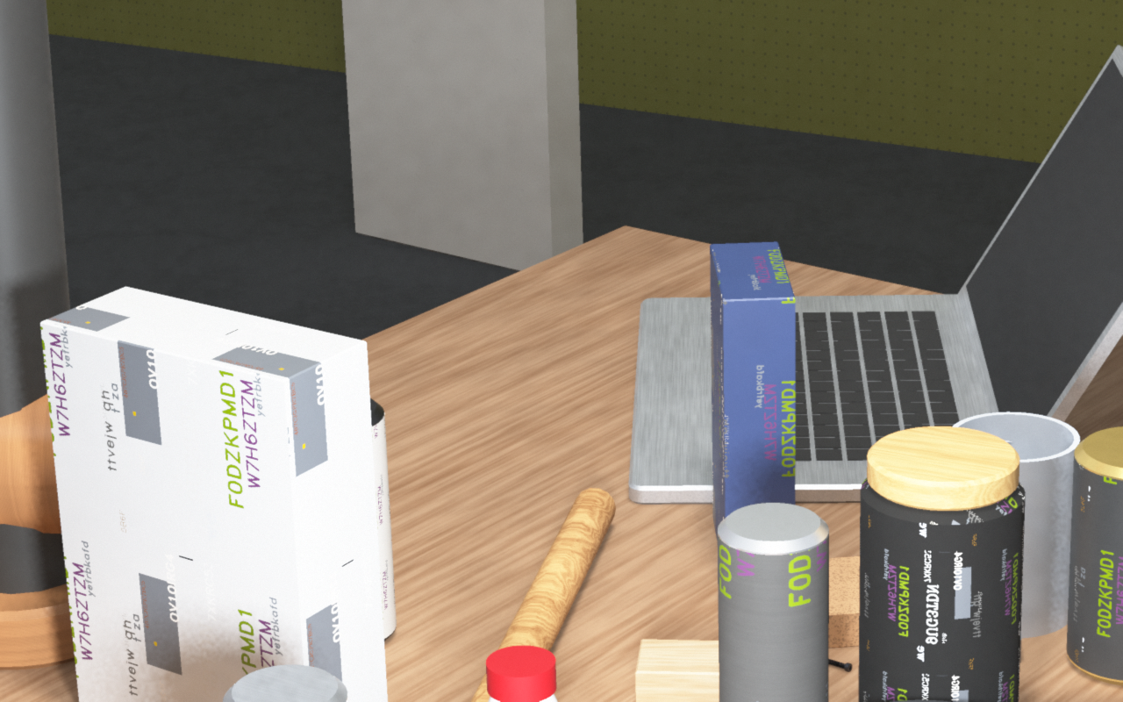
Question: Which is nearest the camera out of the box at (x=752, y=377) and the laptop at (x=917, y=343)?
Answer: box

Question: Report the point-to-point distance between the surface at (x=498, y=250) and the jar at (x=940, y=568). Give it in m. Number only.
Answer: 2.78

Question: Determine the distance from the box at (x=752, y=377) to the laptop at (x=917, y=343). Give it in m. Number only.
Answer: 0.39

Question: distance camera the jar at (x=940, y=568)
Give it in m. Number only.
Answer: 1.32

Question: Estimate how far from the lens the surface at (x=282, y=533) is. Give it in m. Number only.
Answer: 1.31

